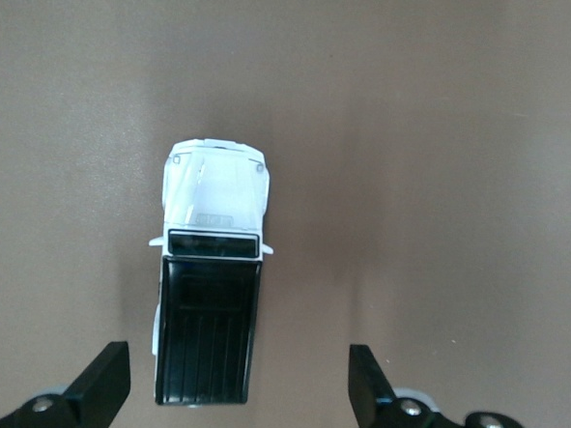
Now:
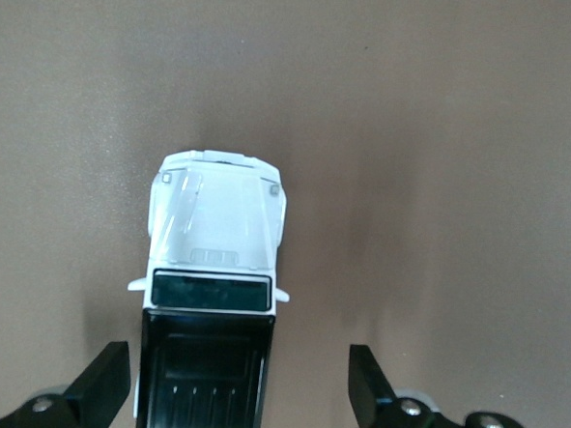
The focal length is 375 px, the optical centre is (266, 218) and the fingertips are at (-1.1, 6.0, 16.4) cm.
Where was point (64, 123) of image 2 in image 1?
[91, 119]
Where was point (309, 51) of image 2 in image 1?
[286, 59]
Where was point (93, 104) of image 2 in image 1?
[114, 104]
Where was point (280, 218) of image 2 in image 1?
[265, 191]
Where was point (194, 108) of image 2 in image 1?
[195, 106]
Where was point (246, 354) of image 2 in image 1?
[240, 290]
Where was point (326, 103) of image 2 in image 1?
[300, 101]
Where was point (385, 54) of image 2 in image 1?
[347, 61]
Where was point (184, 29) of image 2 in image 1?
[186, 44]
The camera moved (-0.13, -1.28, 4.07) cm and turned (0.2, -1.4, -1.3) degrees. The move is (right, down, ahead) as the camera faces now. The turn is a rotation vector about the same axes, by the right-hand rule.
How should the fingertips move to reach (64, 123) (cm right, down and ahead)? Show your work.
Same point in image 1: (91, 119)
Lens distortion: small
Without the rotation = (91, 119) rotated by (-0.2, 1.4, 1.3) degrees = (104, 118)
Shift in x = 104 - 64 = 40 px
Pixels from centre = 104 - 266 = -162 px
Depth = (focal length · move right - pixels from centre · move ahead) / shift = (375 · (-0.13) - (-162) · 4.07) / 40 = (-48.75 - (-659.34)) / 40 = 610.59 / 40 = 15.3 cm
Right of the camera = (x - centre x) · depth / focal length = (64 - 266) · 15.3 / 375 = -8.2 cm
Down from the camera = (y - centre y) · depth / focal length = (123 - 218) · 15.3 / 375 = -3.9 cm
From the fingertips = (right, down, depth) - fingertips = (-8.2, -3.9, 15.3) - (-1.1, 6.0, 16.4) = (-7.1, -9.9, -1.1) cm
Is that point where the fingertips would close? no
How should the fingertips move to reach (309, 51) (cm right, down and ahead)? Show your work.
Same point in image 1: (286, 59)
Lens distortion: small, but there's too little parallax to triangulate reliably
Depth by eye ≈ 15.8 cm
Right of the camera = (x - centre x) · depth / focal length = (309 - 266) · 15.8 / 375 = 1.8 cm
Down from the camera = (y - centre y) · depth / focal length = (51 - 218) · 15.8 / 375 = -7.0 cm
From the fingertips = (right, down, depth) - fingertips = (1.8, -7.0, 15.8) - (-1.1, 6.0, 16.4) = (2.9, -13.0, -0.6) cm
Is that point where the fingertips would close? no
